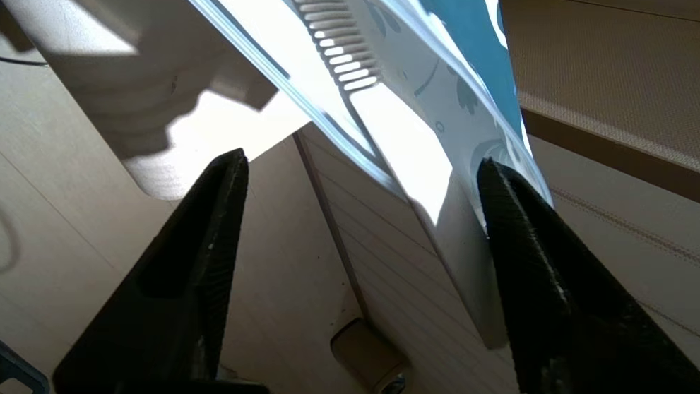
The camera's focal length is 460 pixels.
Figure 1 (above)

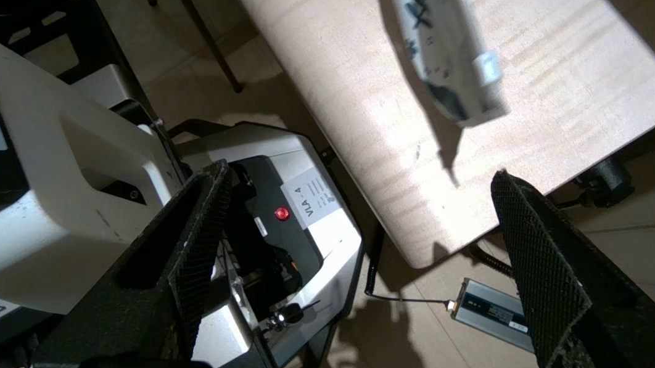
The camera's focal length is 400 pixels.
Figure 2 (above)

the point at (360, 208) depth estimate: 1.048 m
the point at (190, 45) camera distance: 1.222 m
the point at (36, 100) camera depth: 0.253 m
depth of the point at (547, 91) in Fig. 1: 0.279 m
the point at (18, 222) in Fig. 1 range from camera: 0.917 m
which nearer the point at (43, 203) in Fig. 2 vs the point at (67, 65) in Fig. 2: the point at (43, 203) in Fig. 2
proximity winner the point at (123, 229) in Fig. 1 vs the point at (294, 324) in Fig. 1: the point at (123, 229) in Fig. 1
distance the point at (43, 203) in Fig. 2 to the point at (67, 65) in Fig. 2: 0.365 m
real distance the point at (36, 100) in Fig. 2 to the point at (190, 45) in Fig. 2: 1.063 m
